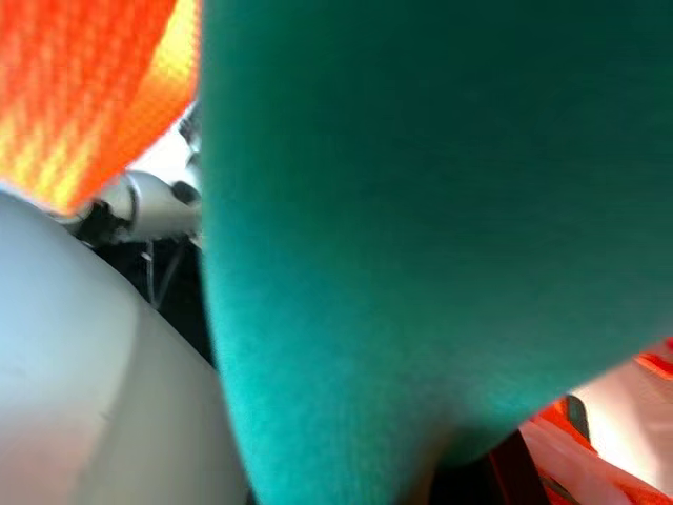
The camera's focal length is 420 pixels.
The distance between the lens and point (298, 289) is 5.2 cm.
Weighing point (403, 345) against point (52, 65) for camera distance, the nearer is point (403, 345).
Judging by eye, point (454, 249) is 5.2 cm from the camera.
The camera sees point (443, 26) at a depth of 4.3 cm.
Looking through the camera, point (466, 323) is about 5.4 cm away.
Relative to the camera, point (248, 185) sits at a depth of 4.9 cm.
The actual distance between point (466, 323) and point (443, 26) is close to 3.5 cm.
